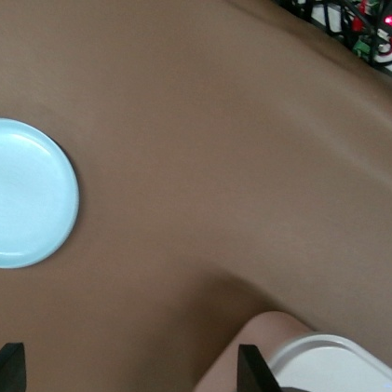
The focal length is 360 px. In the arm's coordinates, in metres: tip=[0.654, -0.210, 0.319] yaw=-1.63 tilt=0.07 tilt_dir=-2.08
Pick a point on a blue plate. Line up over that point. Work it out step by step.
Blue plate: at (3, 192)
Where the gripper would land: (131, 245)
Gap right in the image ≈ -0.162 m
Gap up in the image ≈ 0.075 m
Image right, in the arm's axes = (cos(yaw), sin(yaw)) = (cos(-1.63), sin(-1.63)) = (-0.059, -0.998)
Image up, in the arm's axes = (-sin(yaw), cos(yaw)) = (0.998, -0.059)
Move = gap right · image right + gap up · image up = -0.162 · (-0.059, -0.998) + 0.075 · (0.998, -0.059) = (0.084, 0.157) m
Target = tip + move = (0.654, -0.210) + (0.084, 0.157) = (0.738, -0.053) m
Length of the move = √(0.084² + 0.157²) = 0.178 m
Already lined up (within 0.02 m)? 0.178 ≥ 0.02, so no
